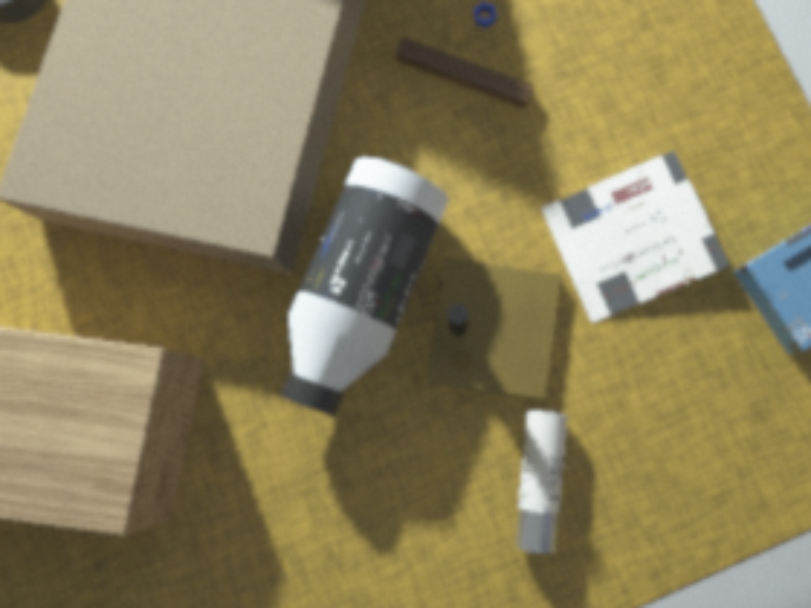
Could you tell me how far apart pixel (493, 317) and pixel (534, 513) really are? About 105 millimetres
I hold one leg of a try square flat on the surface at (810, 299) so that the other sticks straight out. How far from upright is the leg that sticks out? About 0 degrees
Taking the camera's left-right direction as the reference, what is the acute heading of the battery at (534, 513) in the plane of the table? About 83 degrees
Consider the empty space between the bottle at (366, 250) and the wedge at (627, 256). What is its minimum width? About 58 millimetres
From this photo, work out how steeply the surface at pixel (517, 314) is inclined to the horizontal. About 0 degrees
